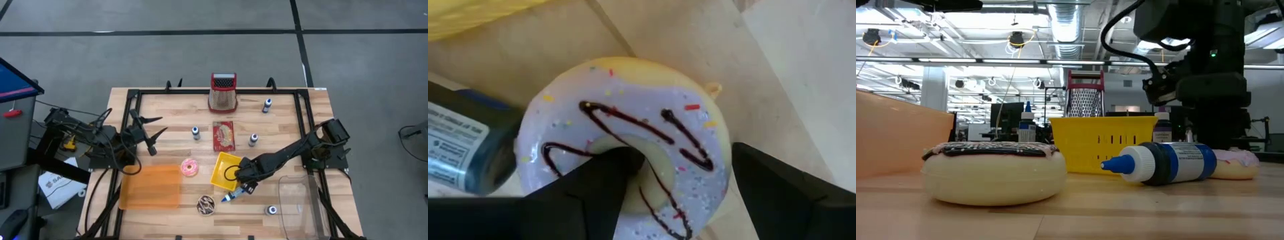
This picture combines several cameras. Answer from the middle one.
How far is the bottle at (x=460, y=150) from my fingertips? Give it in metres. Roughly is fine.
0.08
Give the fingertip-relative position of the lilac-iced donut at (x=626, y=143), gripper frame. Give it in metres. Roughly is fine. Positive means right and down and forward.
[-0.02, -0.02, -0.02]
